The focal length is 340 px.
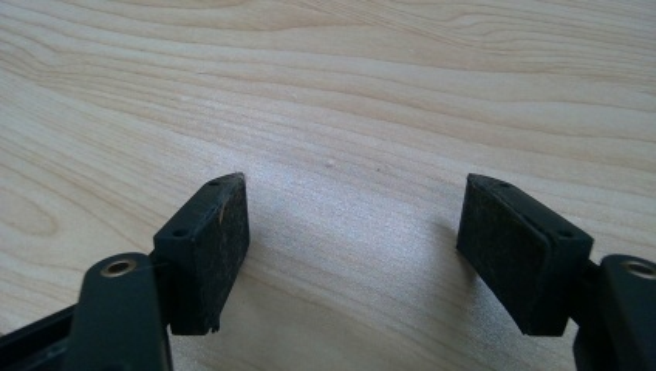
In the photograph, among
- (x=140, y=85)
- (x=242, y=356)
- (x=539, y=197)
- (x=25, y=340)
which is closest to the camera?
(x=25, y=340)

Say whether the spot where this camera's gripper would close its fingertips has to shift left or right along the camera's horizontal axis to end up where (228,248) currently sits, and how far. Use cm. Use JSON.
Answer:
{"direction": "left", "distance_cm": 3.3}

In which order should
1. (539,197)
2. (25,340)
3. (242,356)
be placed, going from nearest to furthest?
1. (25,340)
2. (242,356)
3. (539,197)

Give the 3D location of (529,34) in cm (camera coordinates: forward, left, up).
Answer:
(15.2, -9.2, 6.9)

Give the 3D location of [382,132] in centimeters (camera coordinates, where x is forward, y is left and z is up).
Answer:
(12.6, -2.1, 2.0)

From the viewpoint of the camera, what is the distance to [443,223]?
109 mm

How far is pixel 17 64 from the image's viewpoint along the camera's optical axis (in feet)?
0.467

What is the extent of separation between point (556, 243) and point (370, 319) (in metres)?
0.053

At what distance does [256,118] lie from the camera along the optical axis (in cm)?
12.9

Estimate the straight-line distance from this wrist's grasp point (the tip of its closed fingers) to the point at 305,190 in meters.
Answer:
0.017

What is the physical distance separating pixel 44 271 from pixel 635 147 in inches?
8.04

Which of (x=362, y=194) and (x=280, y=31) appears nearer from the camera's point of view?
(x=362, y=194)

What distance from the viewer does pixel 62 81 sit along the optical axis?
0.138m

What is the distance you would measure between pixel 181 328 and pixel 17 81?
139 millimetres

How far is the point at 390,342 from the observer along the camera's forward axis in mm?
92

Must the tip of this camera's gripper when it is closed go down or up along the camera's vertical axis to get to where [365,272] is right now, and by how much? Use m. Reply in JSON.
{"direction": "down", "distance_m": 0.020}

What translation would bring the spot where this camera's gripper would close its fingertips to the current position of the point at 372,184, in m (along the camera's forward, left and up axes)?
(0.003, -0.006, 0.007)

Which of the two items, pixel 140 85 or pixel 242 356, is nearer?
pixel 242 356

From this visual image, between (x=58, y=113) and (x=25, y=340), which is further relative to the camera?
(x=58, y=113)

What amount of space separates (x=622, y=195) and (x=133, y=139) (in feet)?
0.571

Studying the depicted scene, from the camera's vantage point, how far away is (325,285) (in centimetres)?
9.9

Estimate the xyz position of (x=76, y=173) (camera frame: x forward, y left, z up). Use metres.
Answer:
(0.117, 0.088, 0.004)

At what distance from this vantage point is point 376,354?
9.1 cm

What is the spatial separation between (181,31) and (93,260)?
10.6 centimetres

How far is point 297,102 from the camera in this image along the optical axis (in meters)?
0.132

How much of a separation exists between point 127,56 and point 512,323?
6.93 inches

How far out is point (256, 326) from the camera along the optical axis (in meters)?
0.094
